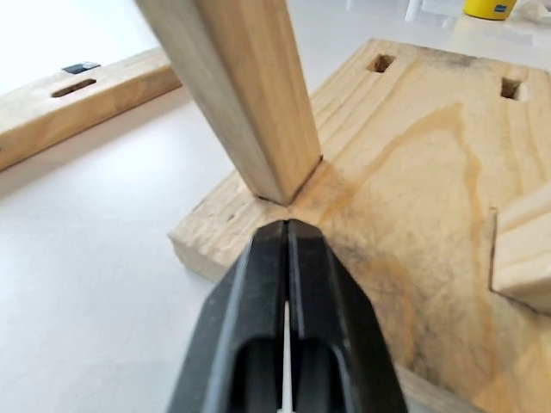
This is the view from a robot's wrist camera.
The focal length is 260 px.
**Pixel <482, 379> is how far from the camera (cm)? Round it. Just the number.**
7

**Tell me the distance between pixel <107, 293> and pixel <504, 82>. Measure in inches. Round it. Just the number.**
10

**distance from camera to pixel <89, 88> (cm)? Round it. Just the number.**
18

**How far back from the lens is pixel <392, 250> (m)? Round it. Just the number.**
0.09

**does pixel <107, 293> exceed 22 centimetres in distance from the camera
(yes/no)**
No

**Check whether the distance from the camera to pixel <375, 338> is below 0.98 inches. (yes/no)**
No

